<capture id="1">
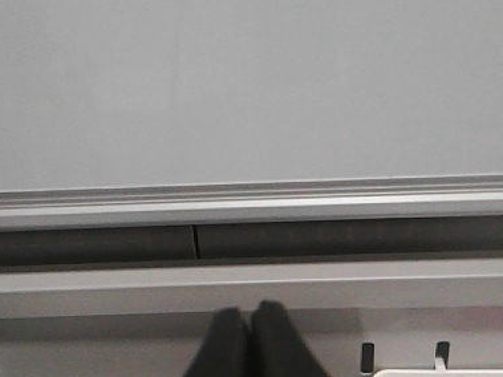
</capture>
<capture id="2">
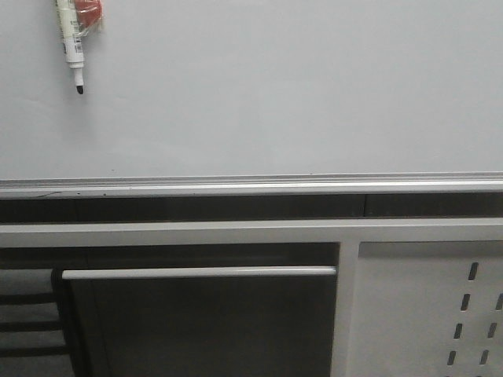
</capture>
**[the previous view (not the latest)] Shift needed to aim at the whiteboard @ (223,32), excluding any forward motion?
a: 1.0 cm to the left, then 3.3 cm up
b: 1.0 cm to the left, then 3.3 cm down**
a

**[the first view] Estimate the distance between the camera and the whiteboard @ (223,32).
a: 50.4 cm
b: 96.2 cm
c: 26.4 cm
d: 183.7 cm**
c

